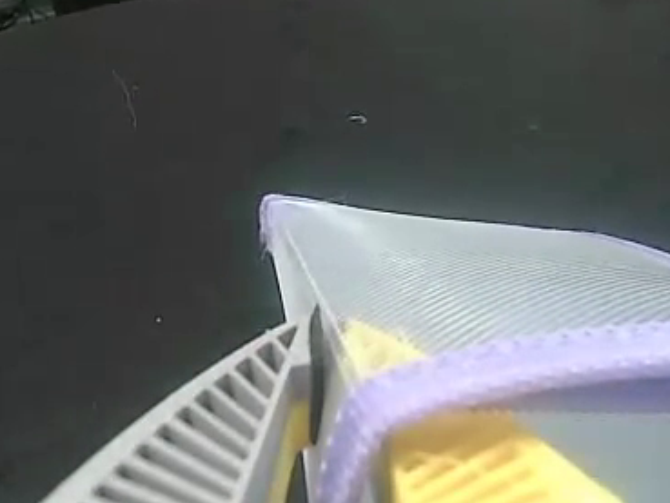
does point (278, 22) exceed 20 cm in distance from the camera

Yes

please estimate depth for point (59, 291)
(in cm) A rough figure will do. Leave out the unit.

35

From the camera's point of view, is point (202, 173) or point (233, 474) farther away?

point (202, 173)

